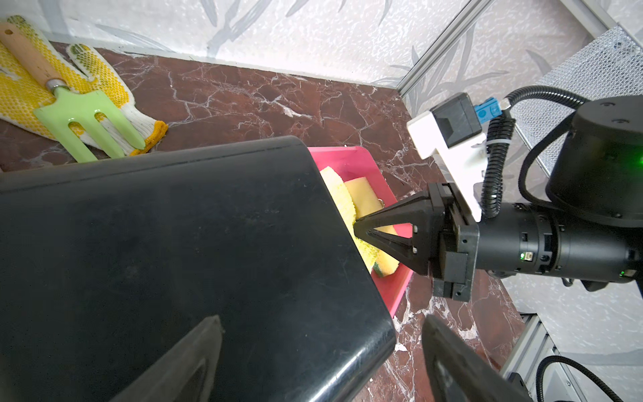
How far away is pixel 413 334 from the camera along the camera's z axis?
0.391 meters

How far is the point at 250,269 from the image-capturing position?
0.132m

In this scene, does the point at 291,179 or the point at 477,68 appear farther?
the point at 477,68

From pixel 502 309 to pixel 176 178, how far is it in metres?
0.710

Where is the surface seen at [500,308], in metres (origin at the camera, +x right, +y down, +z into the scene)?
(0.430, 0.243, 0.536)

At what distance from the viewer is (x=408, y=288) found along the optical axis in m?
0.427

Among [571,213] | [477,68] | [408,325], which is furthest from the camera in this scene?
[477,68]

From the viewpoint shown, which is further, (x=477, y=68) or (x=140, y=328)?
(x=477, y=68)

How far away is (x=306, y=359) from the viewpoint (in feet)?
0.421

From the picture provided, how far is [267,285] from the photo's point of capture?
0.436 ft

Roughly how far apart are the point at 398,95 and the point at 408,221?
0.632 metres

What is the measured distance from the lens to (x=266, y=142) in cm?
17.6

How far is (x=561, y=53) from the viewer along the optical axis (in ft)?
1.616

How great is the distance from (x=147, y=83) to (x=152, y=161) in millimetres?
307

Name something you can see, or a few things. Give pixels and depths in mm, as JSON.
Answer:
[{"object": "smooth tan sponge", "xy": [362, 198], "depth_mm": 292}, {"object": "green garden fork", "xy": [83, 118], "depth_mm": 273}, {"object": "black cabinet", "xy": [173, 244], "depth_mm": 119}, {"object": "yellow-dotted glove", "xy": [104, 80], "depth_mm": 305}]

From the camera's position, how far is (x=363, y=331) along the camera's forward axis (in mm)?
151

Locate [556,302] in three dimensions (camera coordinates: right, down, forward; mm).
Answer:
(593, 240, 563)

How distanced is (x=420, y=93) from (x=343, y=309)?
0.789 m
